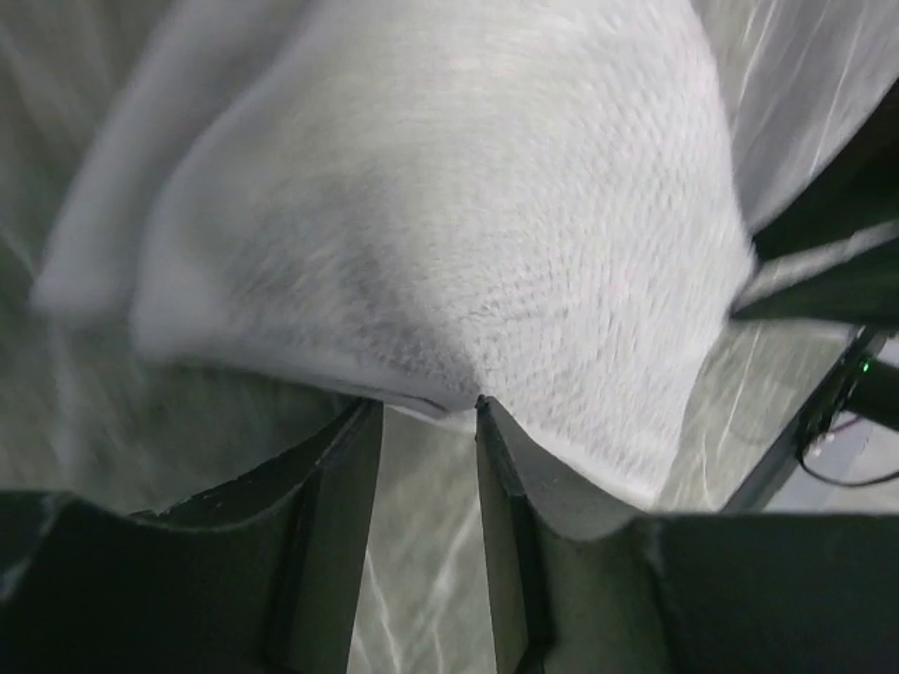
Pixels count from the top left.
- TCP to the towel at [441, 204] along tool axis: 3 cm.
